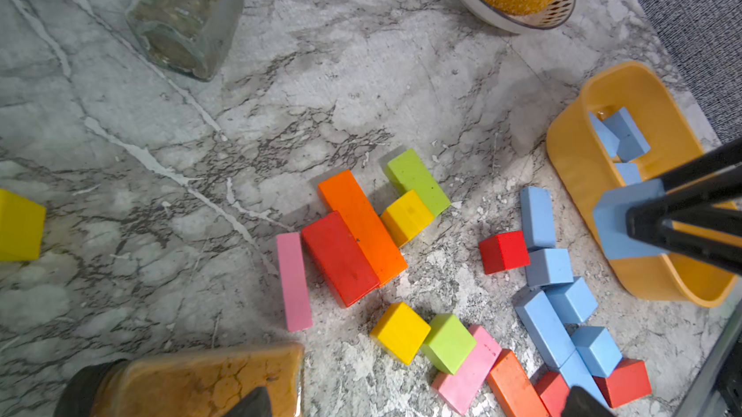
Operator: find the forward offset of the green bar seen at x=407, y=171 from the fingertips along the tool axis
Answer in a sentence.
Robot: Measured along the approach axis, the fingertips are short of the green bar seen at x=407, y=171 by 183 millimeters.
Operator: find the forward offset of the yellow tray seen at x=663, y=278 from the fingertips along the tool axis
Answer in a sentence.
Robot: Measured along the approach axis, the fingertips are short of the yellow tray seen at x=663, y=278 by 167 millimeters.
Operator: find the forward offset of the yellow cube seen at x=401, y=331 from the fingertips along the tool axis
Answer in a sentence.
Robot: Measured along the approach axis, the fingertips are short of the yellow cube seen at x=401, y=331 by 90 millimeters.
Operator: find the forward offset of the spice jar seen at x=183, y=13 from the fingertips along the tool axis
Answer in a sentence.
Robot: Measured along the approach axis, the fingertips are short of the spice jar seen at x=183, y=13 by 168 millimeters.
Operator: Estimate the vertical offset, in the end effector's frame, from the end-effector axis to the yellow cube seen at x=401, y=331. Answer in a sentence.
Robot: In the gripper's frame, the vertical correction needed to align with the yellow cube seen at x=401, y=331 is 61 millimeters down.
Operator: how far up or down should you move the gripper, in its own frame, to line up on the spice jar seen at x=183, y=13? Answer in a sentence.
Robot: The up/down move of the end effector in its own frame that lines it up with the spice jar seen at x=183, y=13 is 120 millimeters up.
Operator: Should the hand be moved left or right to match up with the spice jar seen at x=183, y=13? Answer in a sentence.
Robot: With respect to the fingers, the spice jar seen at x=183, y=13 is located on the left.
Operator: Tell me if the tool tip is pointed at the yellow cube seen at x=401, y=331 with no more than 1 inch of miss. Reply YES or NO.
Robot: NO
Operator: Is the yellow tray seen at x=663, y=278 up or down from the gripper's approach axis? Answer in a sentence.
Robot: In gripper coordinates, pointing straight at the yellow tray seen at x=663, y=278 requires the gripper to move down.
